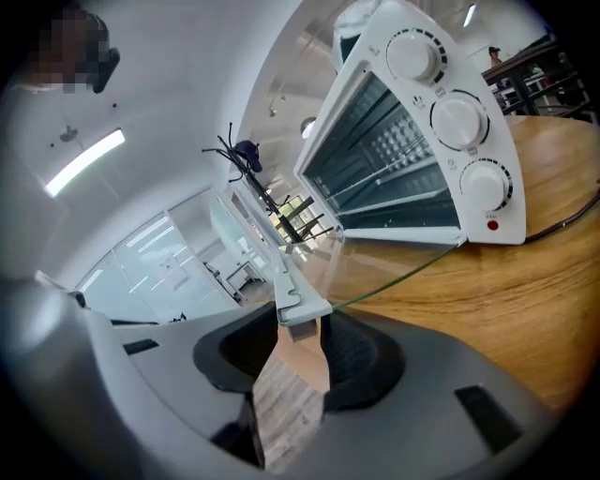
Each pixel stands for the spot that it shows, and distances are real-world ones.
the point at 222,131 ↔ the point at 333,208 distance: 216 cm
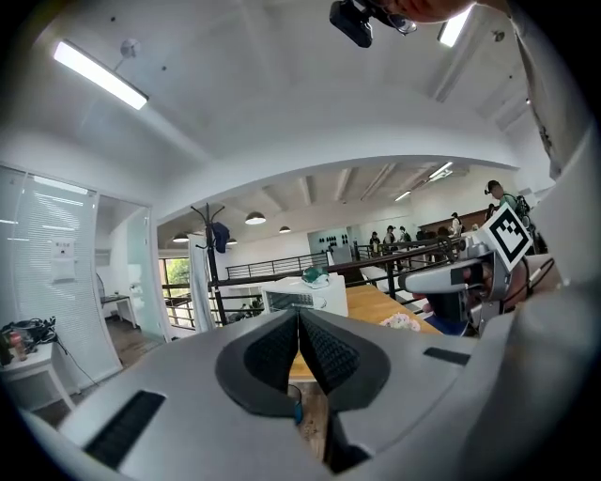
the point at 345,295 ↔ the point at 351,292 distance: 65 cm
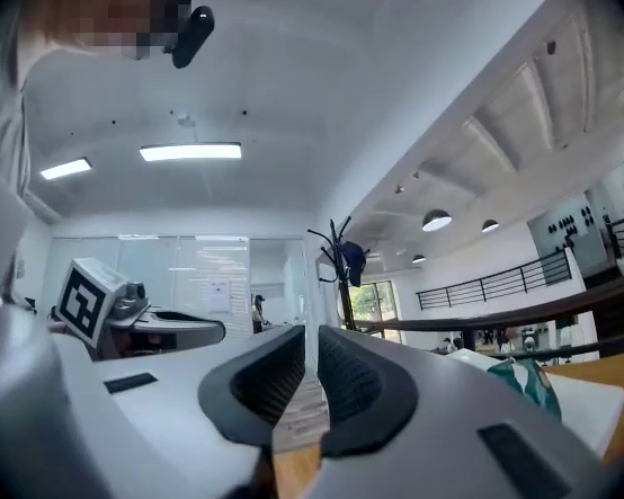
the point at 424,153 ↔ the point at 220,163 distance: 287 cm
